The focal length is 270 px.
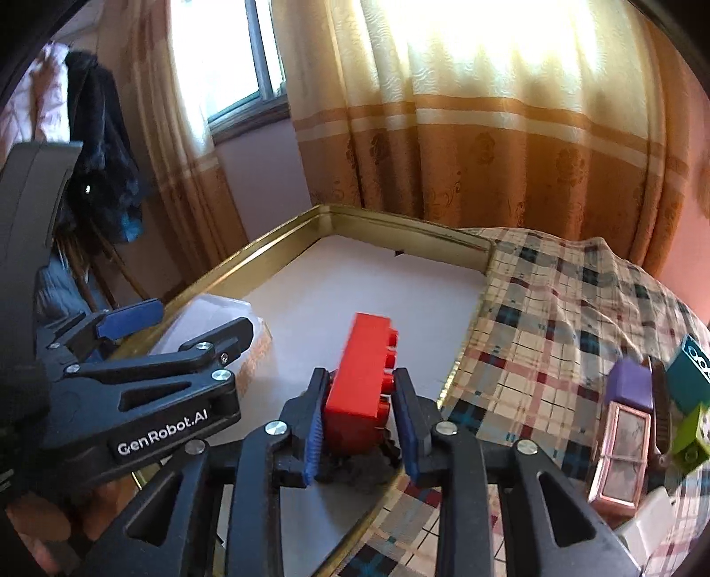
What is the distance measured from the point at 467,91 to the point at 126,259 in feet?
5.738

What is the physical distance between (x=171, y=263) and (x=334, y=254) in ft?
5.419

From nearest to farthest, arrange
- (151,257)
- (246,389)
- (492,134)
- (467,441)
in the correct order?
(467,441) → (246,389) → (492,134) → (151,257)

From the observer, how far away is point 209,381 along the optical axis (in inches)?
3.13

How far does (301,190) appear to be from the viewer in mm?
890

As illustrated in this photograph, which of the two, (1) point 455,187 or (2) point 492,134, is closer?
(2) point 492,134

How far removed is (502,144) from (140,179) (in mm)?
1202

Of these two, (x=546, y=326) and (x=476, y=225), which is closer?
(x=546, y=326)

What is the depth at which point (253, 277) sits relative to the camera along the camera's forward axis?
25.2cm

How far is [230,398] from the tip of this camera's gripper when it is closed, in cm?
6.5

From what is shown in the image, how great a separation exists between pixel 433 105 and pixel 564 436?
57.0 centimetres

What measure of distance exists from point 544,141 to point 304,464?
0.629 meters

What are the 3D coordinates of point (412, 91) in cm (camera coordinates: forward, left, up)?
(43.3, -11.3, 44.8)

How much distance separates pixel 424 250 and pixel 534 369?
155 millimetres

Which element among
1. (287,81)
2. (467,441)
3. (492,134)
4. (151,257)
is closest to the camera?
(467,441)

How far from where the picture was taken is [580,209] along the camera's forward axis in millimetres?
398

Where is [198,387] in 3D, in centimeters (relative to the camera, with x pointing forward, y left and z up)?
(7.5, 5.2, -2.7)

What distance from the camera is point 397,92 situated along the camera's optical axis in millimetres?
444

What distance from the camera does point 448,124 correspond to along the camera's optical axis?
0.454 m

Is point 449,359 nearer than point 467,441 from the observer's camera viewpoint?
No

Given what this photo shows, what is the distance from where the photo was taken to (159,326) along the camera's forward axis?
0.175 metres

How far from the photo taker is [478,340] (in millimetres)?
198

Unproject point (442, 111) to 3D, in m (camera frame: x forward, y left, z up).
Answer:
(0.433, -0.172, 0.396)

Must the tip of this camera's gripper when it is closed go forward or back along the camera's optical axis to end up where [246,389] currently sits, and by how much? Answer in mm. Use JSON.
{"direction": "forward", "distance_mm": 42}

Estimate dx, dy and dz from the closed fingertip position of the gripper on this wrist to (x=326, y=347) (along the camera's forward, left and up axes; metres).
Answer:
(0.069, 0.024, 0.006)

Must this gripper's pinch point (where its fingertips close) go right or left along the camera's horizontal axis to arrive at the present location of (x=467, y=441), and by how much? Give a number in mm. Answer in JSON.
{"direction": "right", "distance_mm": 31}

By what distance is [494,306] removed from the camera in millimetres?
223
